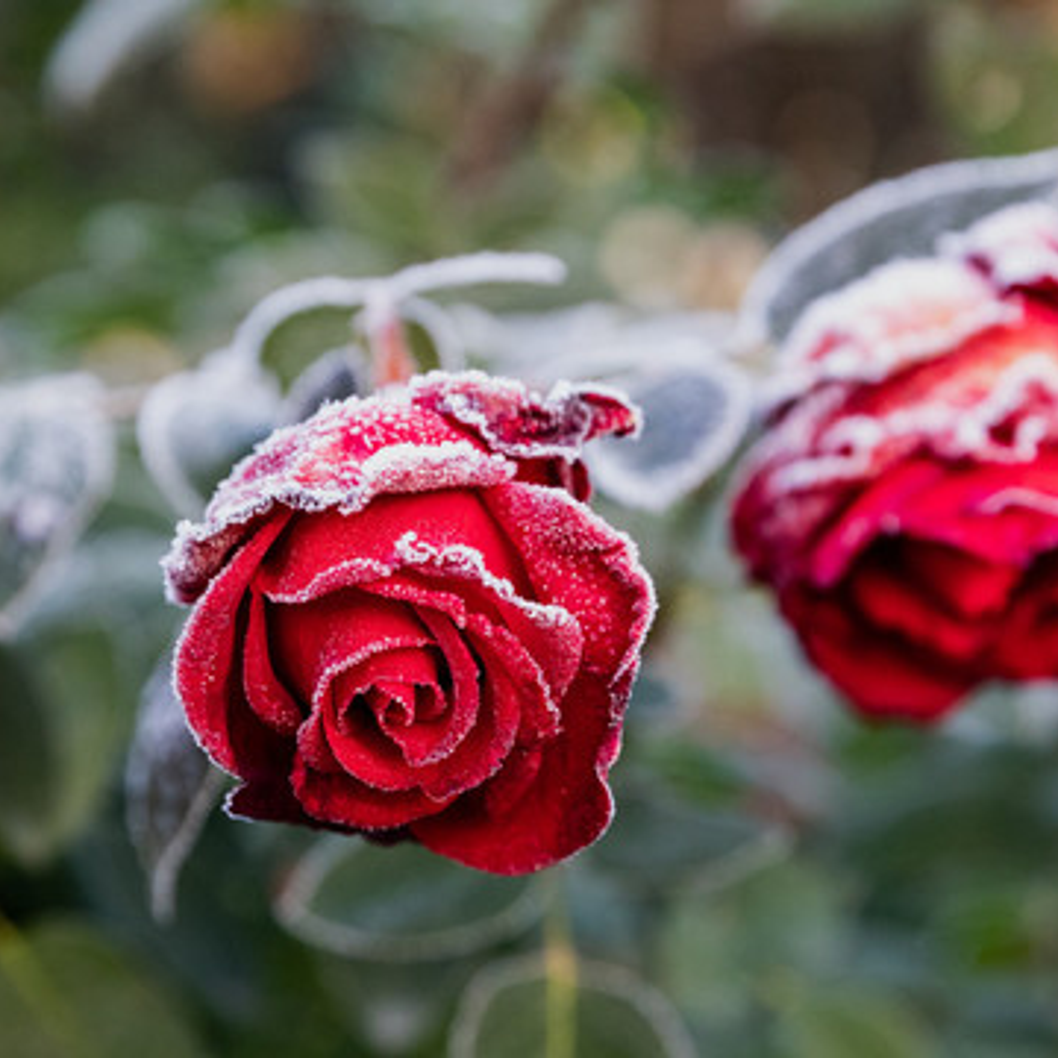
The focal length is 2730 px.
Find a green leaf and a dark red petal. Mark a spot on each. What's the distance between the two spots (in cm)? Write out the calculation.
Green leaf: at (166, 789), depth ≈ 40.2 cm
Dark red petal: at (383, 542), depth ≈ 34.3 cm
Gap across the image ≈ 5.4 cm
Depth gap = 40.2 - 34.3 = 5.9 cm
Distance = sqrt(gap across the image^2 + depth gap^2) = sqrt(5.4^2 + 5.9^2) = 8.0 cm
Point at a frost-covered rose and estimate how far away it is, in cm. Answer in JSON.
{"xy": [991, 471], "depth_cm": 40.9}
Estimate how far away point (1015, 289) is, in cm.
42.1
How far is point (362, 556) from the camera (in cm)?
34.2
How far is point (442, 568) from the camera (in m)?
0.338
